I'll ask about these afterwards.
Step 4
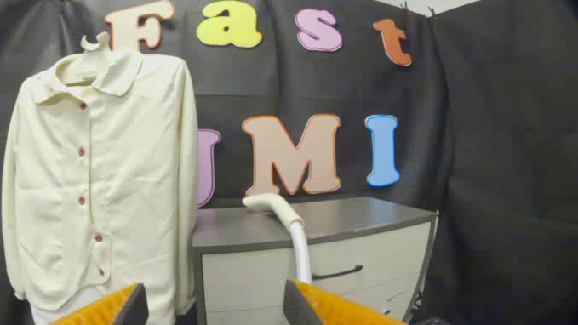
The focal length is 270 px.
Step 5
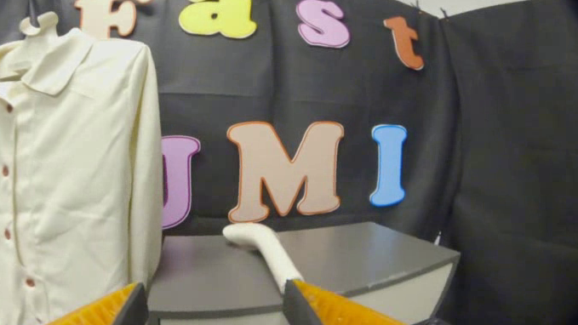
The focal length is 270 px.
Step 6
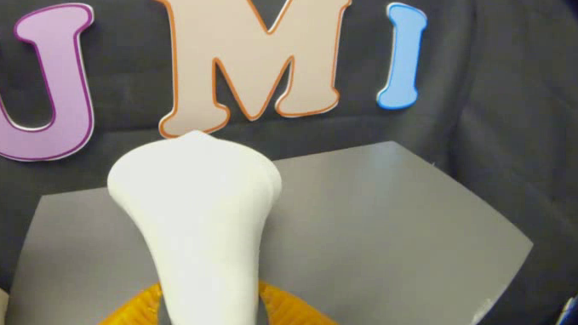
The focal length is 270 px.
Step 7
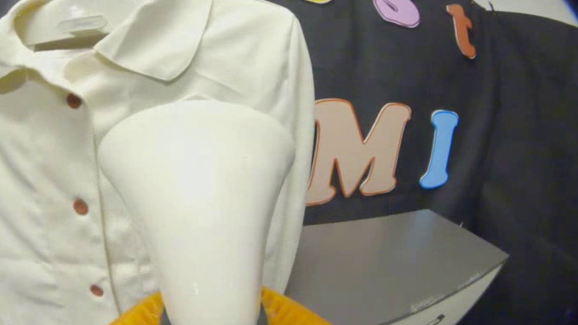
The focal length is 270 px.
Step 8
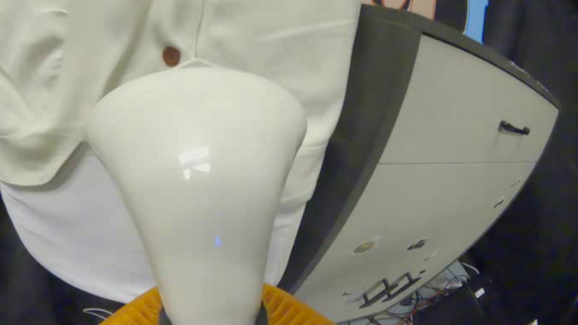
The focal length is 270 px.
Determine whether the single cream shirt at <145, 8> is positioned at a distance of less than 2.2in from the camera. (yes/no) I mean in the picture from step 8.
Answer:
No.
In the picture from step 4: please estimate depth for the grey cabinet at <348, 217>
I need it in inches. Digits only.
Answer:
23.0
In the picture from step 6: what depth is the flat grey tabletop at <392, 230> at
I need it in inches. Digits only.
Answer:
12.0
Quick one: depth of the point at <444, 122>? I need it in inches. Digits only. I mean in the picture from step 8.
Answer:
9.6
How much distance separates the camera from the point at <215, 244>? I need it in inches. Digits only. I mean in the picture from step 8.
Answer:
3.8
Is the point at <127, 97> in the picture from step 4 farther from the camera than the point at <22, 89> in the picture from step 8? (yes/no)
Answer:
Yes.
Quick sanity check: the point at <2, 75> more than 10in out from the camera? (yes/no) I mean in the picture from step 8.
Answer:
No.
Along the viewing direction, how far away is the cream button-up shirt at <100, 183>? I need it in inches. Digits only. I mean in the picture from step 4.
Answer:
15.3
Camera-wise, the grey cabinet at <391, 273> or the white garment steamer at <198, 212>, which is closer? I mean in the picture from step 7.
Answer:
white garment steamer
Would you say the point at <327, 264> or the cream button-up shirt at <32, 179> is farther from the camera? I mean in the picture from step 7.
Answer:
point at <327, 264>
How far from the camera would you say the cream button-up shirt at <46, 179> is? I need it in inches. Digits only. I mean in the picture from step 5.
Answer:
9.3
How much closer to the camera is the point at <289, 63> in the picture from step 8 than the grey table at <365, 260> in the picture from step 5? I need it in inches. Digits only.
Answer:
10.4
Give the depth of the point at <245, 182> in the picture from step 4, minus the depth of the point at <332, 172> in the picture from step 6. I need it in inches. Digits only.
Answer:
17.0
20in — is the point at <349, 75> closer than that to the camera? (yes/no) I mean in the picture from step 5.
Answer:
No.
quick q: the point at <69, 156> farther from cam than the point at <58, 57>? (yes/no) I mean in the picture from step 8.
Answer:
Yes.
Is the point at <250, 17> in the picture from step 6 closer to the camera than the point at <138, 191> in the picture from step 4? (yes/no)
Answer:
Yes.
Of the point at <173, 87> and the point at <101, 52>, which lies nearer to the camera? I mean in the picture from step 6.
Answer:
point at <101, 52>
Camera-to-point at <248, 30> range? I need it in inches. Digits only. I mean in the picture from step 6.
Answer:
13.4
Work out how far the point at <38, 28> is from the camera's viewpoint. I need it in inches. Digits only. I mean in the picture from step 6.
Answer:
7.6
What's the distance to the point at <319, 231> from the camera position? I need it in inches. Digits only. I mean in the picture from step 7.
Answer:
22.3
